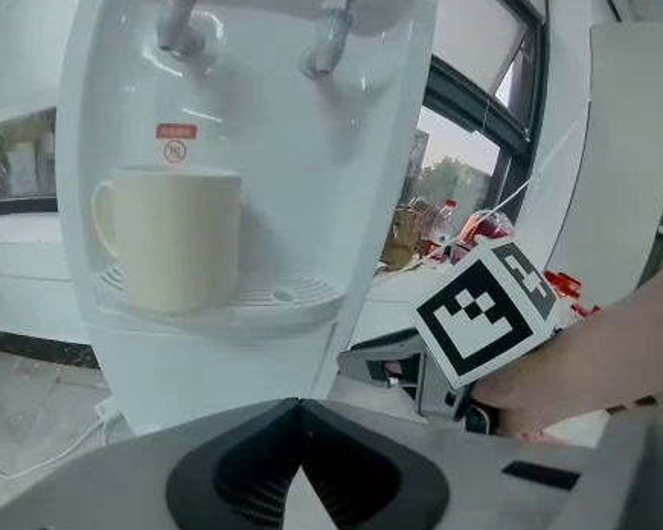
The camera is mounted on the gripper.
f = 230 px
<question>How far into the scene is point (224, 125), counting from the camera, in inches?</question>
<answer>Maybe 6.6 in.</answer>
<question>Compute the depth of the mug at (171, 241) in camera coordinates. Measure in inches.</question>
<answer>It's 4.3 in away.</answer>
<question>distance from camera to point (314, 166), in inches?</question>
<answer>The camera is 8.0 in from point (314, 166).</answer>
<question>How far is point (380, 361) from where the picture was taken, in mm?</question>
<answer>Roughly 204 mm.</answer>
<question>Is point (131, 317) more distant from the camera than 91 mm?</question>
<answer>Yes</answer>
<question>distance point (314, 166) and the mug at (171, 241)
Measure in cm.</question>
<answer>~14.2 cm</answer>
